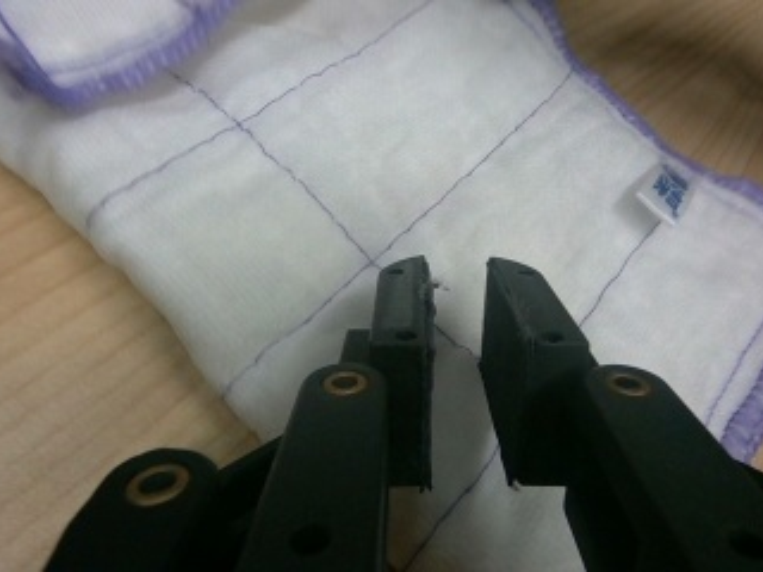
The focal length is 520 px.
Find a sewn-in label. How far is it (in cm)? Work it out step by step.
Position in the image: (661, 187)
Opposite edges: (647, 173), (684, 210)
Size in pixels = √((684 - 647)² + (210 - 173)²) = 52 px
Physical size ≈ 1.6 cm
Depth = focal length × physical size / size in pixels = 520 × 1.6 / 52 = 16.0 cm
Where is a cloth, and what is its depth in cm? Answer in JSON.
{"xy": [377, 132], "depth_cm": 14.6}
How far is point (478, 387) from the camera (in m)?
0.102
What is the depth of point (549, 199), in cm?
15.0
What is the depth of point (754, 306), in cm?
14.5
